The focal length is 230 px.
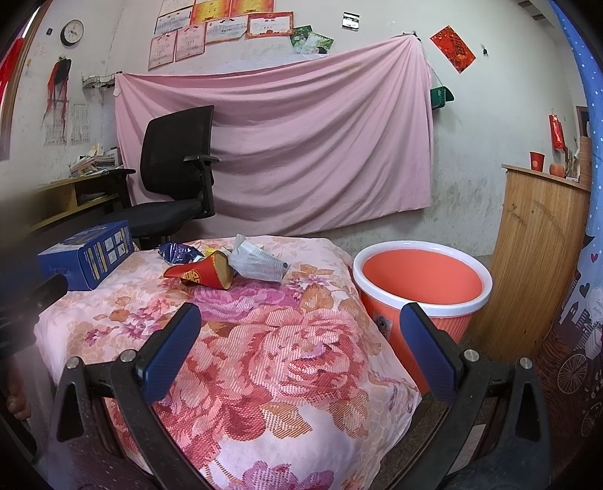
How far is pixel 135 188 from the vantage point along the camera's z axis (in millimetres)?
1029

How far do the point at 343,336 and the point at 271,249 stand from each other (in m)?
0.281

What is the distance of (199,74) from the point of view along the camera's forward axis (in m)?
0.907

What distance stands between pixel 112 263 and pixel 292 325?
1.168ft

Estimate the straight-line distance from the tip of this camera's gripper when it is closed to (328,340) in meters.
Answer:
0.089

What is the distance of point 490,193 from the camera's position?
3.982 feet

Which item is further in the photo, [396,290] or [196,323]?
[396,290]

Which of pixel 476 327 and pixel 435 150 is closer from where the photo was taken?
pixel 476 327

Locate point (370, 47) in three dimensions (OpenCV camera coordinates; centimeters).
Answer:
(40.8, -108.2, 91.0)

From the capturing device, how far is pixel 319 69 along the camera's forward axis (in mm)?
960

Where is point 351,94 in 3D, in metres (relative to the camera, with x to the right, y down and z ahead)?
(0.276, -0.762, 1.006)

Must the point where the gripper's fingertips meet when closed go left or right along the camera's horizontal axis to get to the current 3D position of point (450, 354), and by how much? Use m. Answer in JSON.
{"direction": "right", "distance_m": 0.052}

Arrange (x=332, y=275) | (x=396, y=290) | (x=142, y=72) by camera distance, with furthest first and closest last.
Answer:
(x=142, y=72), (x=396, y=290), (x=332, y=275)

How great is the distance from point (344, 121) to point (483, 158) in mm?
1040

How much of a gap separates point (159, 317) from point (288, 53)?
132.8cm

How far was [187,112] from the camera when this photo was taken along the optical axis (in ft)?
3.100

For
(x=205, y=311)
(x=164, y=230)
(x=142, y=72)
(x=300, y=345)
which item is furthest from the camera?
(x=142, y=72)

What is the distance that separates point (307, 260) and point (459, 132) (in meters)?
1.419

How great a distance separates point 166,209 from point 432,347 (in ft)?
3.077

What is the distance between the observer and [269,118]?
105.3 centimetres

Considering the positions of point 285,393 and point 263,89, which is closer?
point 285,393

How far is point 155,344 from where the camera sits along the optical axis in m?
0.064

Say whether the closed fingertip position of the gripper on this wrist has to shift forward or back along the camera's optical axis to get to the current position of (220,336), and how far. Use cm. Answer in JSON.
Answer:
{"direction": "forward", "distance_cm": 5.9}

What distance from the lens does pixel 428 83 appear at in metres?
0.930

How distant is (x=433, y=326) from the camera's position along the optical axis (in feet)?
0.259

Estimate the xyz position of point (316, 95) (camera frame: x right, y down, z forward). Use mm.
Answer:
(92, -739, 1010)

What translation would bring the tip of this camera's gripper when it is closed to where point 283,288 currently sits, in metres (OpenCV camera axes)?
(-0.019, 0.024, 0.159)
